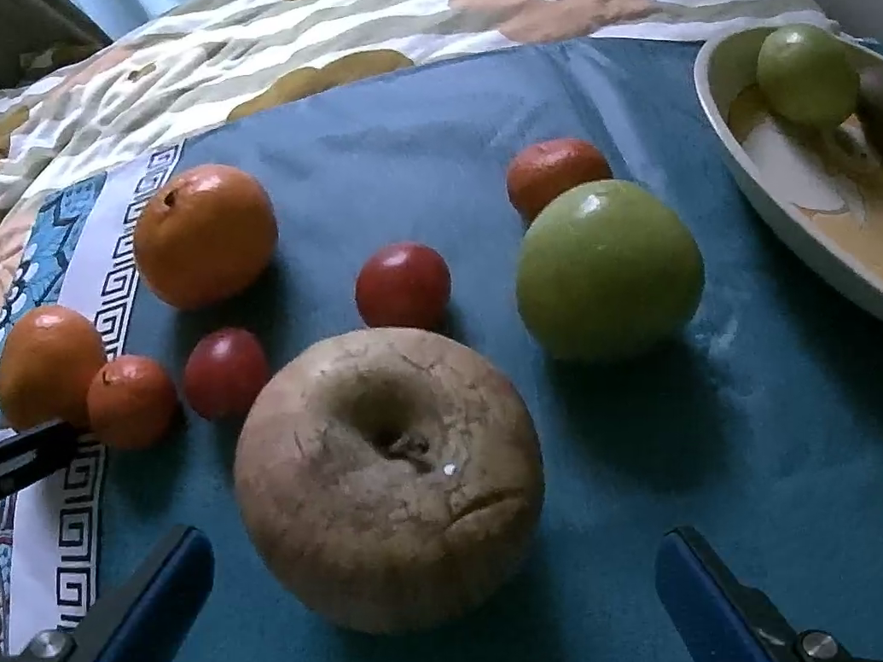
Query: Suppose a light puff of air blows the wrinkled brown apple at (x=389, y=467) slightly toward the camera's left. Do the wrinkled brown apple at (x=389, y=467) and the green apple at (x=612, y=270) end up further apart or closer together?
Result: Further apart
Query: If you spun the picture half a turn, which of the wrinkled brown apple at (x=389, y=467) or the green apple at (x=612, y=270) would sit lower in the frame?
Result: The green apple
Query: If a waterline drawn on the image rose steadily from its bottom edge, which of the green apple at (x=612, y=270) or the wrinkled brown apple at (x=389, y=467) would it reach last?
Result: The green apple
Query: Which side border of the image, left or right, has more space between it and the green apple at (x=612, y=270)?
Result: Left
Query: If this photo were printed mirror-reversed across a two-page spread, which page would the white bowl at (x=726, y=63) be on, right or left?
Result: Left
